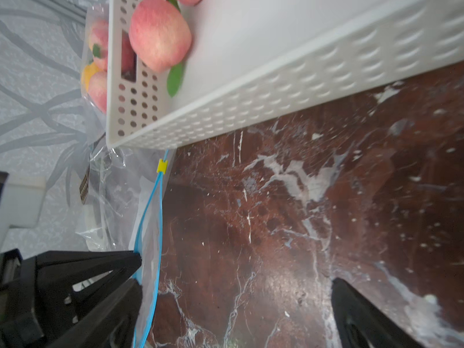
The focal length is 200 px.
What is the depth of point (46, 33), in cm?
55.4
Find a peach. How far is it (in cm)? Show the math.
Position in the image: (160, 34)
Edge pixels: (133, 49), (182, 17)
Size in pixels = √((182 − 133)² + (49 − 17)²) = 59 px
Physical size ≈ 7.2 cm
Depth = focal length × physical size ÷ size in pixels = 200 × 7.2 ÷ 59 = 24.4 cm
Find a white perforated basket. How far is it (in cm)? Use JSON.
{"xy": [359, 52], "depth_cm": 9.2}
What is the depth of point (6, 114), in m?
0.50
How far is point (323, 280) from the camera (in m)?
0.15
